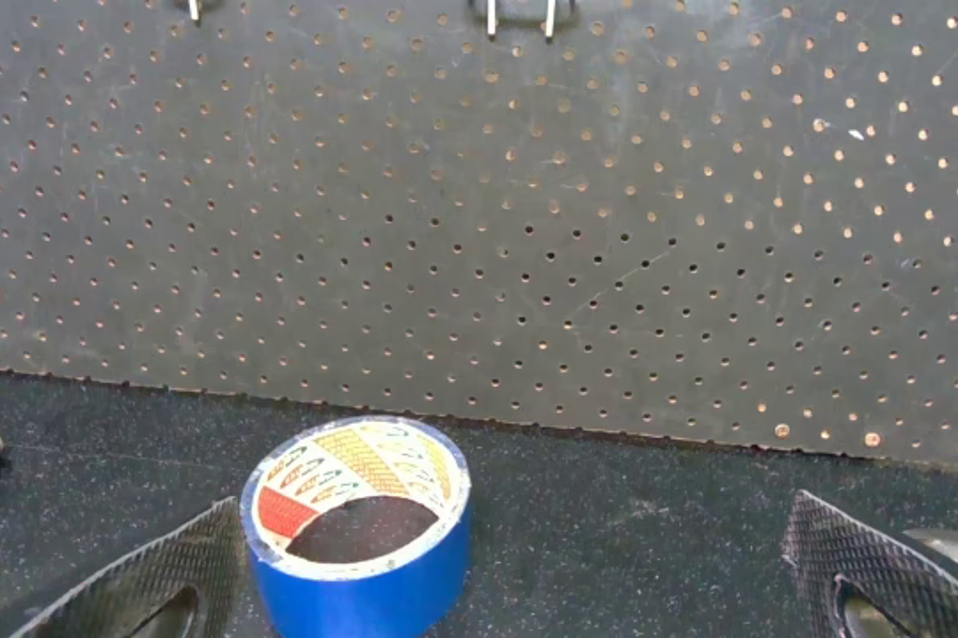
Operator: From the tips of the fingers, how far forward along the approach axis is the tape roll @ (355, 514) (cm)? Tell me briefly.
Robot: About 13.3 centimeters, forward only.
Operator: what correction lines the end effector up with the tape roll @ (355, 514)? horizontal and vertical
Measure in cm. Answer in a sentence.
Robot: I'd say 8.3 centimeters to the left and 14.5 centimeters down.
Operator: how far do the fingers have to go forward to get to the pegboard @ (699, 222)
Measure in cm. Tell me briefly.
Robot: 22.4 centimeters.
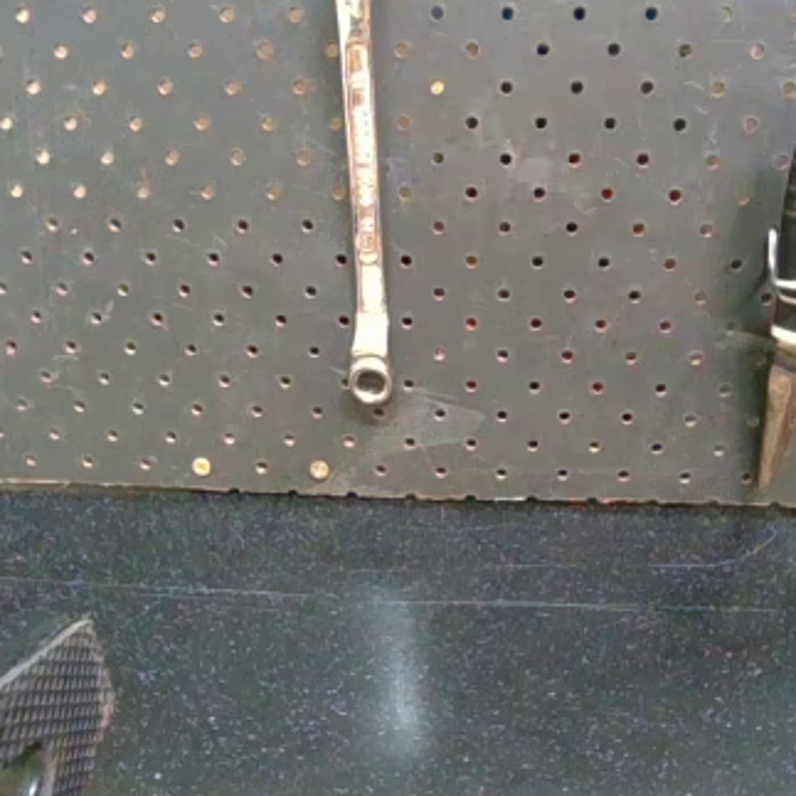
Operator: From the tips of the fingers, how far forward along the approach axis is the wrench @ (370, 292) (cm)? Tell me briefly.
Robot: About 22.6 centimeters, forward only.
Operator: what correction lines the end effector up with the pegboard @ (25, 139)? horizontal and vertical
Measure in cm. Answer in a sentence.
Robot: I'd say 19.1 centimeters to the left and 1.5 centimeters up.
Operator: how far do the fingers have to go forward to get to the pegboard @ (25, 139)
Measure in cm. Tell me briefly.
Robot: 23.8 centimeters.
